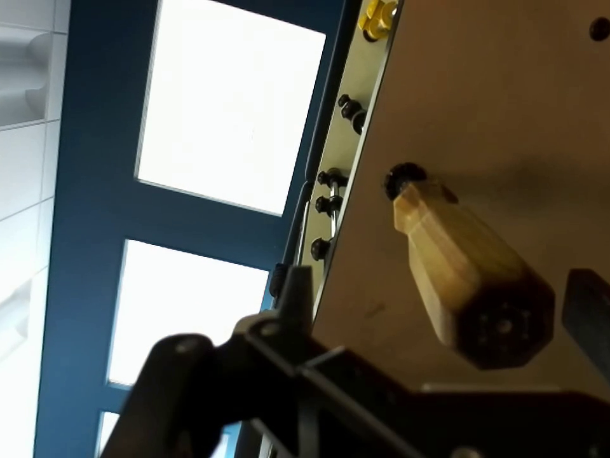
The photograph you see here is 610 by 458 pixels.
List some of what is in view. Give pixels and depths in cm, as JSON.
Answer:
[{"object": "handle", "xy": [469, 267], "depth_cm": 13.0}]

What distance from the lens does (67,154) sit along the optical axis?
153.28 inches

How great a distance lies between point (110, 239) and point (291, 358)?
14.169 ft

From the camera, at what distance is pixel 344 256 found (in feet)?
1.06

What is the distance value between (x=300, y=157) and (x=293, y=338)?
3893 mm

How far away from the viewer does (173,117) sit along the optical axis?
3835mm

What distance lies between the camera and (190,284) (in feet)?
14.07

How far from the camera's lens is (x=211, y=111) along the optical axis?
12.552 ft

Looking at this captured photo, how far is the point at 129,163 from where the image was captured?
12.890 ft

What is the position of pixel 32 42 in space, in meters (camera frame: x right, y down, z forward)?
(-1.783, -1.227, 3.268)

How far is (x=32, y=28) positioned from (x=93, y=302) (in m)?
2.20

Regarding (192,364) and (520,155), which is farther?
(520,155)

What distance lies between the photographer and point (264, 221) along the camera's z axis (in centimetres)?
410.7

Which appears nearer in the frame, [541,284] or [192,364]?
[192,364]

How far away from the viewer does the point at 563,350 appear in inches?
12.96

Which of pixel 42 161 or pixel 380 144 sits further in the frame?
pixel 42 161

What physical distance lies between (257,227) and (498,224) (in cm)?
385.2

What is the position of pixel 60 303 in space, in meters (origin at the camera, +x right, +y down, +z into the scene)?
(-2.101, 0.641, 4.253)
